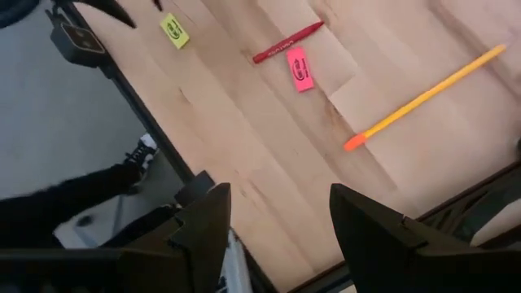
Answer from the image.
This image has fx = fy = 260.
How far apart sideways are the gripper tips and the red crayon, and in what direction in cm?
right 2.3
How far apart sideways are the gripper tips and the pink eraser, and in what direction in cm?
right 3.7
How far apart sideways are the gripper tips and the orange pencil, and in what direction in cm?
right 15.8
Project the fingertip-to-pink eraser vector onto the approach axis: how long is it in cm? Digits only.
21.6
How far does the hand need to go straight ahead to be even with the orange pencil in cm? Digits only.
17.1
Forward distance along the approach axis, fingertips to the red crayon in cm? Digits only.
22.8
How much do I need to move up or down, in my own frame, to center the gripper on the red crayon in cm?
up 6.3
